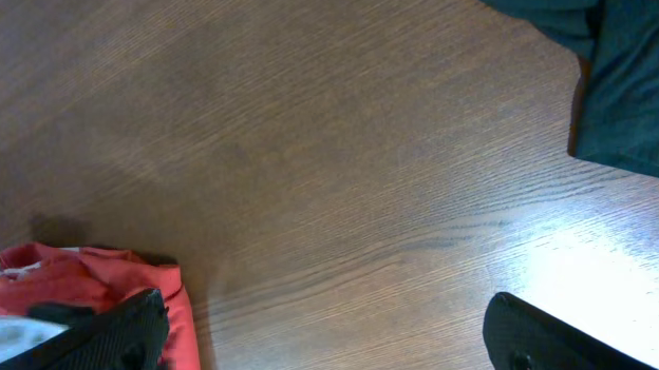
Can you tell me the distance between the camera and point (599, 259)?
0.290m

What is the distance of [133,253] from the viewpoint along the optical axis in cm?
36.1

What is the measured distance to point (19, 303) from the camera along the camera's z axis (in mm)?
304

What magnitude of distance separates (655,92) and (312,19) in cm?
26.6

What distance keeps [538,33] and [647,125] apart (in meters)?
0.107

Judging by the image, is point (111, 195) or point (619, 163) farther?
point (111, 195)

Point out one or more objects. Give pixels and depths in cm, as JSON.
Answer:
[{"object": "dark green cloth", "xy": [624, 78], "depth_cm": 25.2}]

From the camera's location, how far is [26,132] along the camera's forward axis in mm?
356

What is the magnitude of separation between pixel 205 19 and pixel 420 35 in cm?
19.0

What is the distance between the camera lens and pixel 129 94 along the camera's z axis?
0.330 meters

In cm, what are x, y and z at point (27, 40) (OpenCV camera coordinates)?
(-30.2, -14.5, 33.6)

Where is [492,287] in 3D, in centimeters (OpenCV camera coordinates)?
(14.6, 9.2, 30.8)

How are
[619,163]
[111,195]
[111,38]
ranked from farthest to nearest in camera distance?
1. [111,195]
2. [111,38]
3. [619,163]

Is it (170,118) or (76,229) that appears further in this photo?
(76,229)

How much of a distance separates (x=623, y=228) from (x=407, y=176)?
180 millimetres

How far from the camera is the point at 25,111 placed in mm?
351

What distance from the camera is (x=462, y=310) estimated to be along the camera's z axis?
12.45 inches

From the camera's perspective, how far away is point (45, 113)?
34.8 cm
